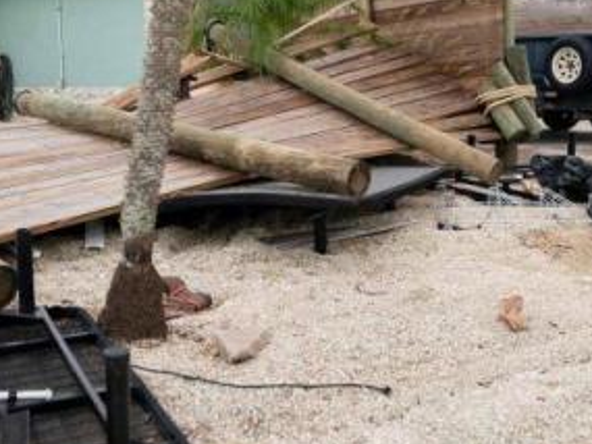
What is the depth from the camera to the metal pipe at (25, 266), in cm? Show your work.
Edge pixels: (23, 228), (28, 314)
Actual span parallel to the image plane ≈ 35.8 cm
Span in pixels = √((28 - 23)² + (314 - 228)²) = 86 px
Focal length ≈ 810 px
Depth = focal length × actual span / span in pixels = 810 × 35.8 / 86 = 337.2 cm
